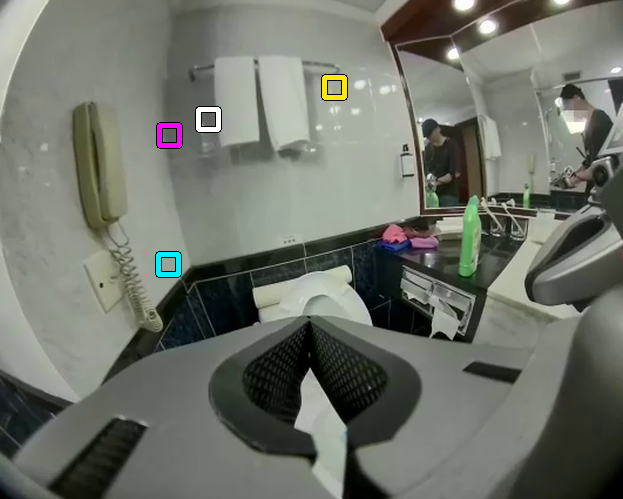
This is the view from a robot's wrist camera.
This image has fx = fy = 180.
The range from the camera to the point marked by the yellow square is 60 centimeters.
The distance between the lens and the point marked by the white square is 49 centimeters.
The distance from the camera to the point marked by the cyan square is 45 centimeters.
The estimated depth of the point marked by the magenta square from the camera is 46 centimeters.
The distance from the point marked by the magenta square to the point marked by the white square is 16 centimeters.
